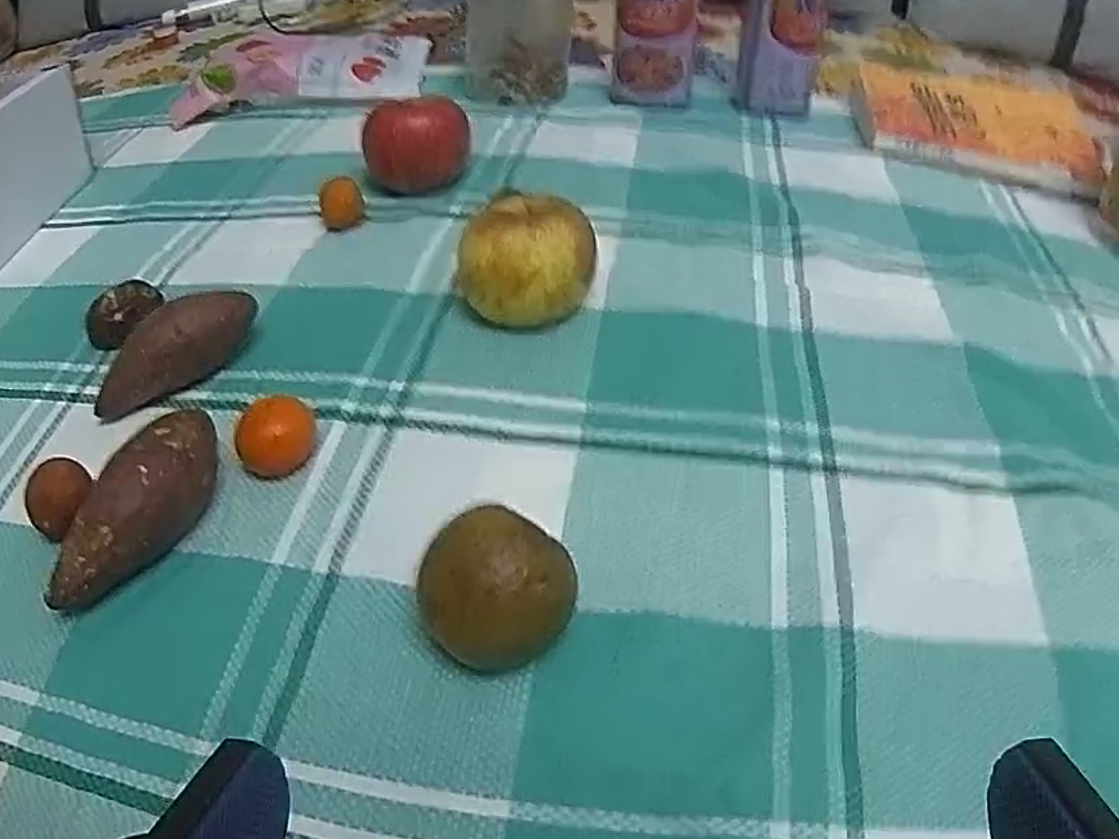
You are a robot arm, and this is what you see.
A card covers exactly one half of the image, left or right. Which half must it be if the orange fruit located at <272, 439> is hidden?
left
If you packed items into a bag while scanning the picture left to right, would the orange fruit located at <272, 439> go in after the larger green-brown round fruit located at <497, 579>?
no
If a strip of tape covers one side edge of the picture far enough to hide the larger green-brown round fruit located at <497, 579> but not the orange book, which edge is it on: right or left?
left
